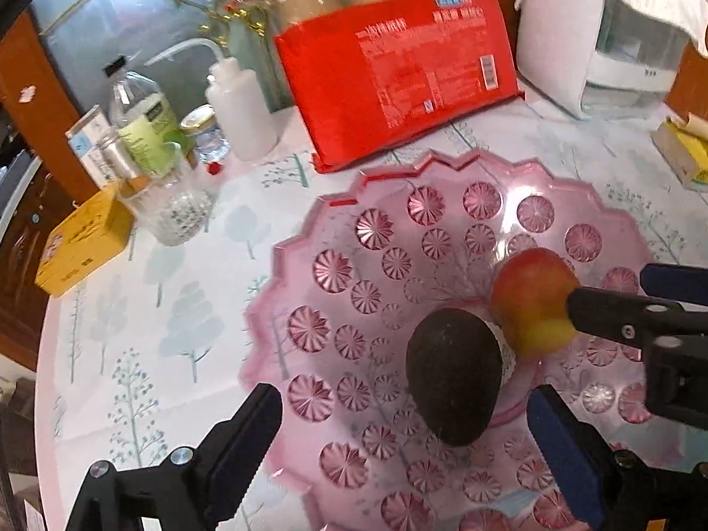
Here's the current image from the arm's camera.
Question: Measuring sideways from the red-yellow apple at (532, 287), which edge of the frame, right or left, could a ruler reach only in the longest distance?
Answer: left

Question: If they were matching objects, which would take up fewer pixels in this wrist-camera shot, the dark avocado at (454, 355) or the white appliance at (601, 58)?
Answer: the white appliance

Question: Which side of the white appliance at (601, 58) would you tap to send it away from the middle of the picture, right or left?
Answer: left

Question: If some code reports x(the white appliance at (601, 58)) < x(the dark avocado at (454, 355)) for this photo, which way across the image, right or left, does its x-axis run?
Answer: left

